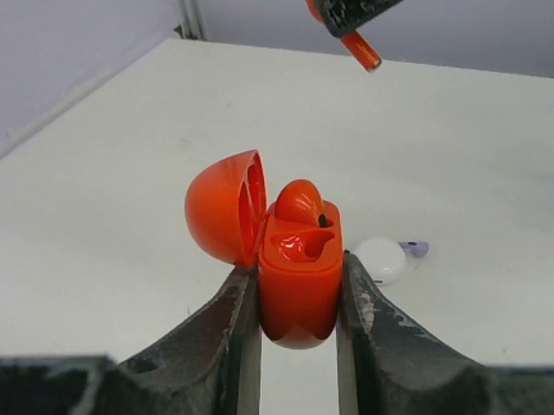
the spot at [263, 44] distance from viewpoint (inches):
36.5
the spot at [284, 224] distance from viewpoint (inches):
5.0
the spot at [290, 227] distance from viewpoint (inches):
5.0
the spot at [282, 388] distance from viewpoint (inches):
15.2
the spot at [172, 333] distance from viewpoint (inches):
3.7
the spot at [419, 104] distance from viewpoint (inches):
25.6
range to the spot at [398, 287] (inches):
17.3
